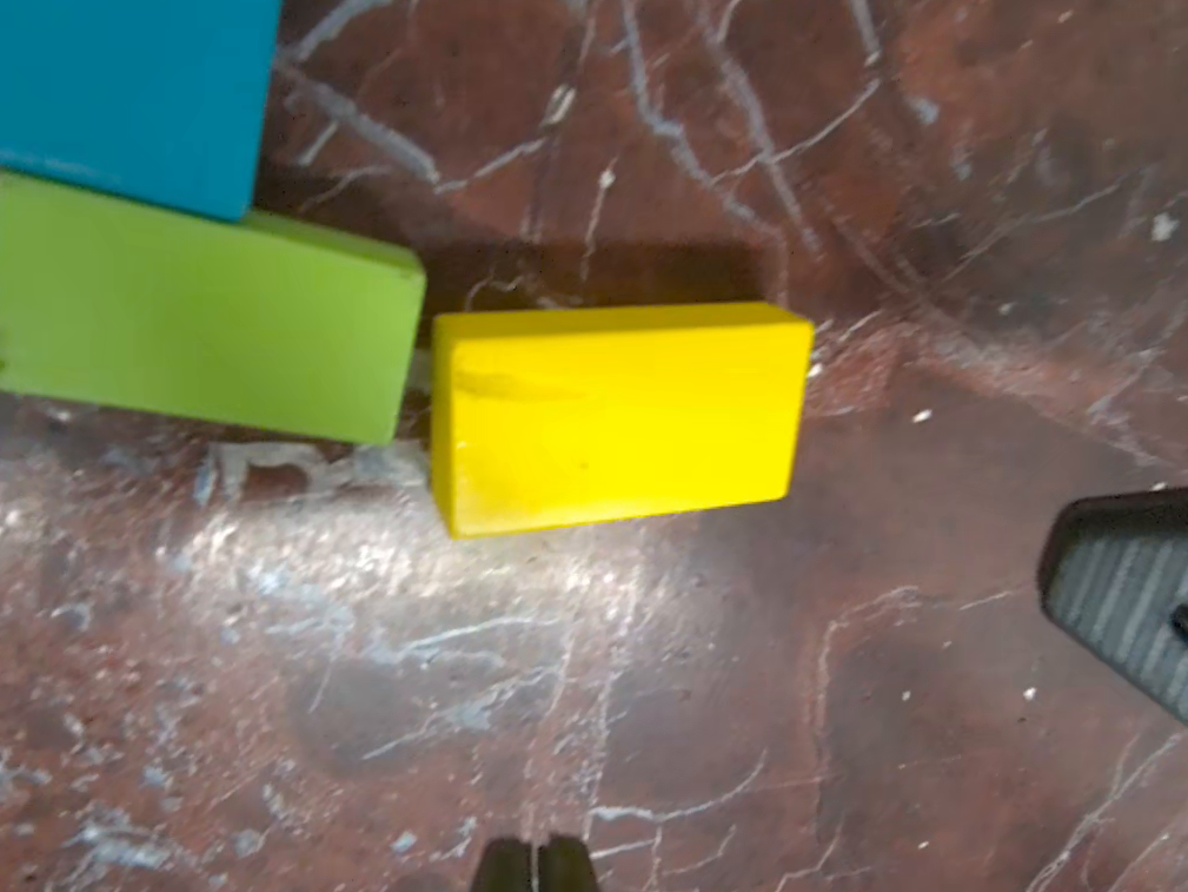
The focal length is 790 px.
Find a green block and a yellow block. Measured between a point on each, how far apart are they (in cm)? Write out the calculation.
Green block: pixel (145, 308), depth ≈ 9.6 cm
Yellow block: pixel (599, 416), depth ≈ 12.0 cm
Difference across the image ≈ 5.8 cm
Depth difference = 12.0 - 9.6 = 2.4 cm
Distance = √(difference across the image² + depth difference²) = √(5.8² + 2.4²) = 6.3 cm
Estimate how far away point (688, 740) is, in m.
0.174
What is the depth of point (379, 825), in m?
0.154
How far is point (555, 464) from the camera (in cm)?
12.0
